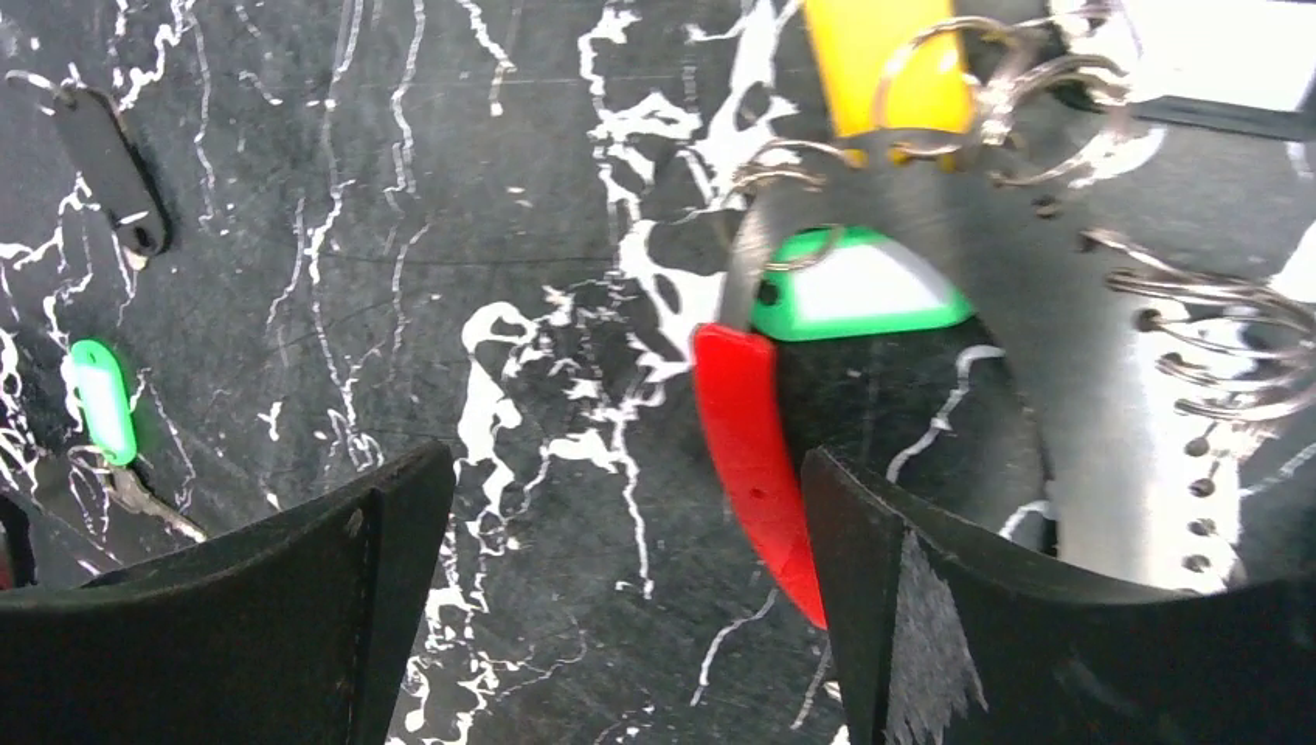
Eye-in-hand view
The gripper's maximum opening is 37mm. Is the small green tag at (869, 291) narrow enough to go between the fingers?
yes
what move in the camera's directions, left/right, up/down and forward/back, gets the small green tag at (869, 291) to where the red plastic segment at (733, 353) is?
25mm to the left, 12mm down and 11mm forward
